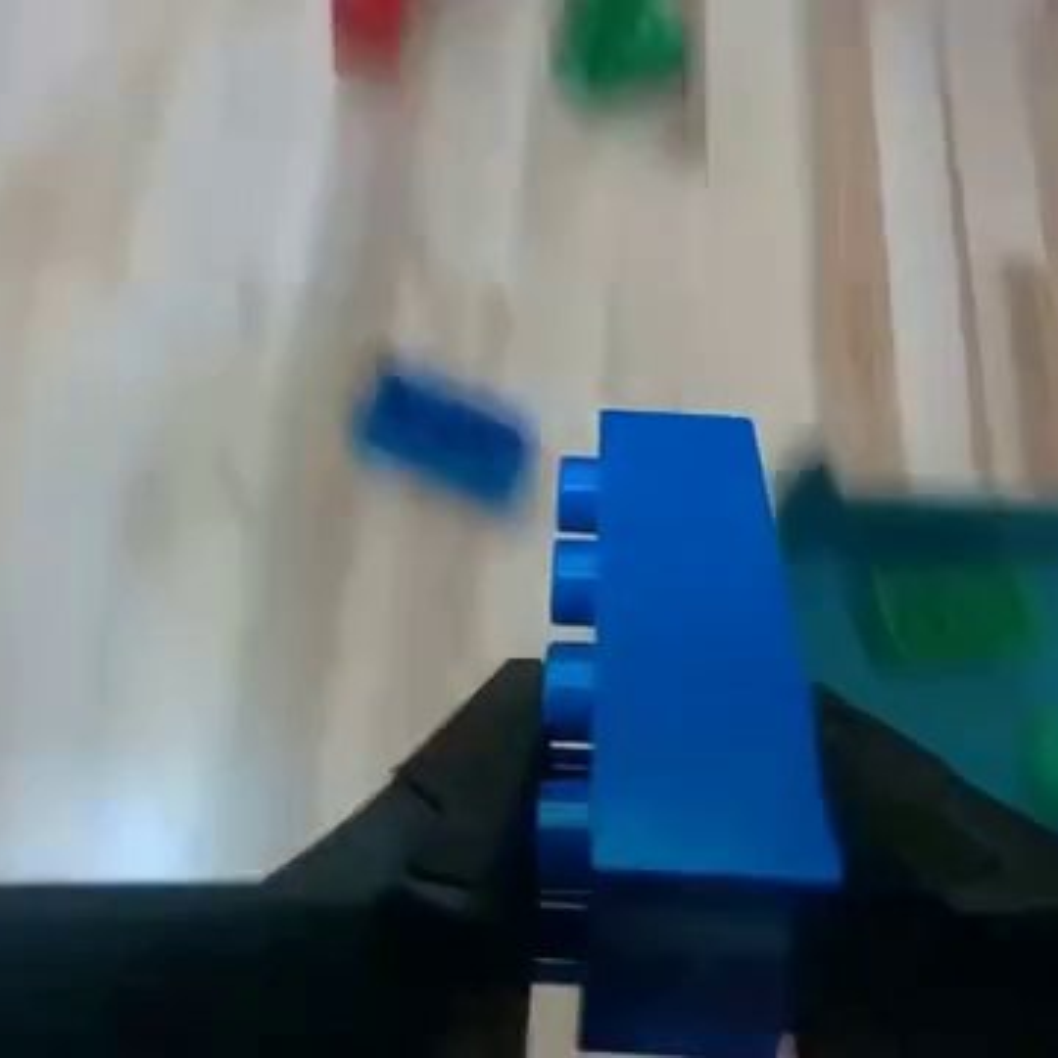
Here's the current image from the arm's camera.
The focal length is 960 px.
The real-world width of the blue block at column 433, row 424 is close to 0.035 meters.
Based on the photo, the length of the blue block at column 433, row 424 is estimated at 0.064 meters.
